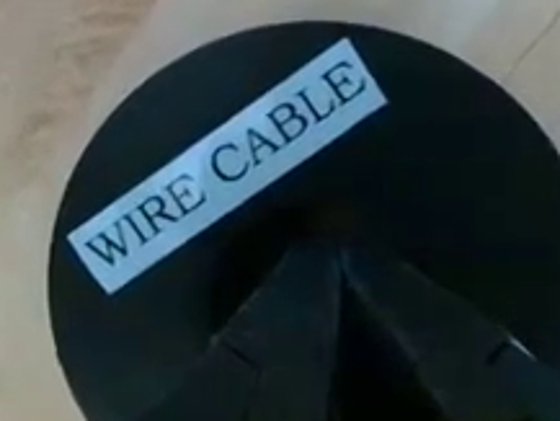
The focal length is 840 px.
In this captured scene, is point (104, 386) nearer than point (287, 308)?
No

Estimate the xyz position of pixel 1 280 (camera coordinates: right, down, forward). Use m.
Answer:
(-0.046, 0.011, 0.137)

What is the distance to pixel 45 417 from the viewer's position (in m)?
0.139

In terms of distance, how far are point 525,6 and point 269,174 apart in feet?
0.162

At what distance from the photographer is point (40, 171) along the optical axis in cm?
13.4

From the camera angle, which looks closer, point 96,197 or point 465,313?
point 465,313

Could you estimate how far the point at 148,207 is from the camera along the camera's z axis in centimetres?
11.2

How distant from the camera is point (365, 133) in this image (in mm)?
109

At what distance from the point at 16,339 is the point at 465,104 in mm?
81

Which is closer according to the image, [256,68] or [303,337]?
[303,337]

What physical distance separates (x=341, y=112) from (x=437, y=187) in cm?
1.6

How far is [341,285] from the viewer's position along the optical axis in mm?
89

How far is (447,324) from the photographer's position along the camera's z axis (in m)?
0.078

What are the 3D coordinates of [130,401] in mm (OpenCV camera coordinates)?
(-21, 26, 116)

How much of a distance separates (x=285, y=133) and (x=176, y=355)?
0.034 meters

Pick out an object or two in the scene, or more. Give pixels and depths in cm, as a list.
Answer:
- single black round disc (174,308): 11.4 cm

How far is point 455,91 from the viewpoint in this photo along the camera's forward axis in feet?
0.362

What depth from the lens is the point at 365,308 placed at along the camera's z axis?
83 mm
